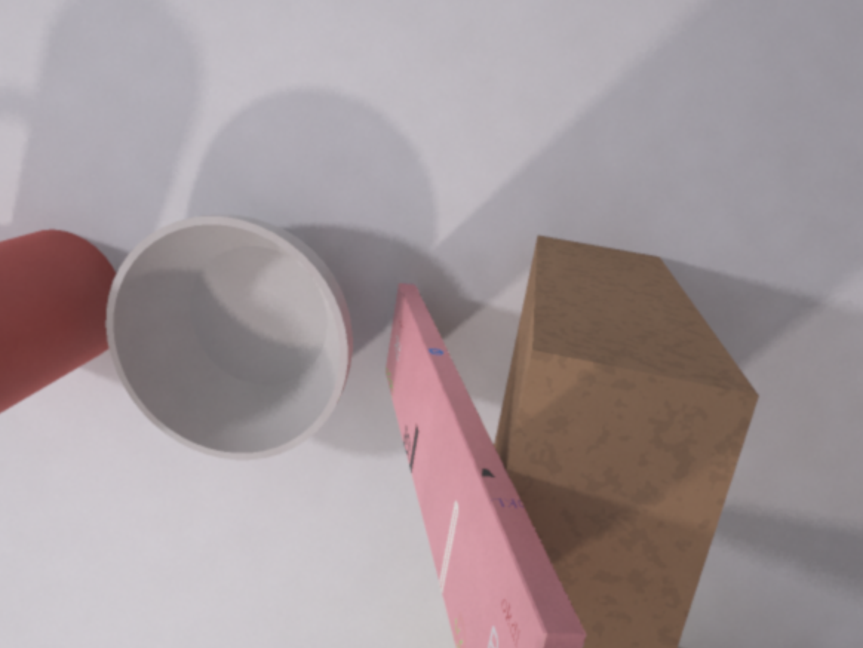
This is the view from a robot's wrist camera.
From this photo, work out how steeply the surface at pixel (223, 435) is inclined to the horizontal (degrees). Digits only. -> 79
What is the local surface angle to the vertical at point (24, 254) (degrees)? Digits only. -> 0
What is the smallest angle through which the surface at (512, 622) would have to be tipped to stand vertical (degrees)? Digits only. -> 18
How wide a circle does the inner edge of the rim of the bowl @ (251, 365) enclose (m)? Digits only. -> 0.109
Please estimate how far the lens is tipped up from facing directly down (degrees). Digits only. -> 19
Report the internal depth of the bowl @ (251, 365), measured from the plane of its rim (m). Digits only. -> 0.042
